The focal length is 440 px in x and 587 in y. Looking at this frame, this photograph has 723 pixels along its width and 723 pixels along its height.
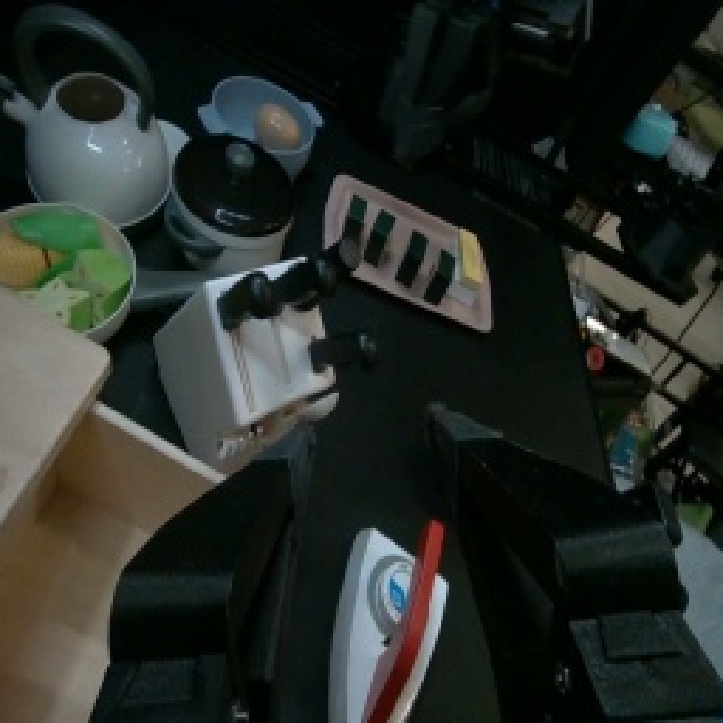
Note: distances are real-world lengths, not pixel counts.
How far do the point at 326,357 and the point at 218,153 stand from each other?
193 millimetres

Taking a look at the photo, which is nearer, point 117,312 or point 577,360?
point 117,312

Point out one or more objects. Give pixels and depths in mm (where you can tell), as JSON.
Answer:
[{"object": "pink tray", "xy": [348, 196]}, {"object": "egg sushi", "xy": [470, 269], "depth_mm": 426}]

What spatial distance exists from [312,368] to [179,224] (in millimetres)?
163

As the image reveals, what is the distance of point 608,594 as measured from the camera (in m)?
0.071

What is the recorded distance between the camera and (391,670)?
0.212 metres

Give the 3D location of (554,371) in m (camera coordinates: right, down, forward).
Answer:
(0.192, 0.005, 0.441)

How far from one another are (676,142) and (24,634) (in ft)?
2.760

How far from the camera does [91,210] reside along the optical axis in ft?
0.998

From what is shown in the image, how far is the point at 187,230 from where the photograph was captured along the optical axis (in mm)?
312

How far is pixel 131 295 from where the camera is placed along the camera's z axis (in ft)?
0.924

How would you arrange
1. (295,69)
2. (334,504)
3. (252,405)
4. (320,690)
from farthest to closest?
(295,69) → (334,504) → (320,690) → (252,405)

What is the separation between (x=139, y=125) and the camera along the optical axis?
1.028 feet

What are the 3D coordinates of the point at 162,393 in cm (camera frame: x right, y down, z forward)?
(-12.9, 1.4, 28.5)

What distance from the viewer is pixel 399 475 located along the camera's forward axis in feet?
1.054

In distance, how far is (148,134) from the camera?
1.047ft

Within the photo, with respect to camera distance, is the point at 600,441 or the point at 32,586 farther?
the point at 600,441

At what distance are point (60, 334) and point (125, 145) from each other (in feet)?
0.540
